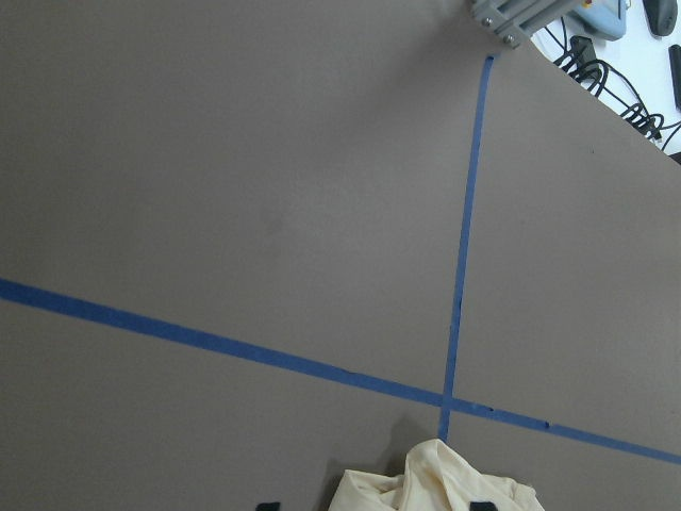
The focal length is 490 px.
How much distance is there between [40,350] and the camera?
25.6cm

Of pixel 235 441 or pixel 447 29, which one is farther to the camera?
pixel 447 29

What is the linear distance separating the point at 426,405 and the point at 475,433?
0.183ft

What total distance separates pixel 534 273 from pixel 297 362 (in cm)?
27.3

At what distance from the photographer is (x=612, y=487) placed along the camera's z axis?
494 millimetres

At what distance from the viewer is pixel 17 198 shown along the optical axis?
0.262 meters

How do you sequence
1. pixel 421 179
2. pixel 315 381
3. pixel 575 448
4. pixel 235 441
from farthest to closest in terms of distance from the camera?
pixel 575 448, pixel 421 179, pixel 315 381, pixel 235 441

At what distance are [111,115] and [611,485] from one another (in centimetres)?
55.1

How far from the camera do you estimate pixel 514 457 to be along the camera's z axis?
16.62 inches

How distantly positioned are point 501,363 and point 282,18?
33.4 cm

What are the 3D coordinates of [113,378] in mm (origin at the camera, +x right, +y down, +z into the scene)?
(-125, 66, 272)

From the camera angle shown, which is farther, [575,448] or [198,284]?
[575,448]

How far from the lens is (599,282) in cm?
54.3

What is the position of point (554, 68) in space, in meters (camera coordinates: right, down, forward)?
(0.245, -0.217, 0.566)

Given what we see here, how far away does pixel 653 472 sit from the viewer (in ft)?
1.770

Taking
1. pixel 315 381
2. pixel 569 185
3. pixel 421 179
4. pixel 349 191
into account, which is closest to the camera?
pixel 315 381

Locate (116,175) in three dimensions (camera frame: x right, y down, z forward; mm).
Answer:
(-132, -49, 291)

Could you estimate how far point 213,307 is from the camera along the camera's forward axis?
0.308m

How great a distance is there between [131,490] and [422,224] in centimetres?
28.1

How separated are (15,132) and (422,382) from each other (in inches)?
12.29

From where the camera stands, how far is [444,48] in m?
0.468

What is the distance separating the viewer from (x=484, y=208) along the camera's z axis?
461mm
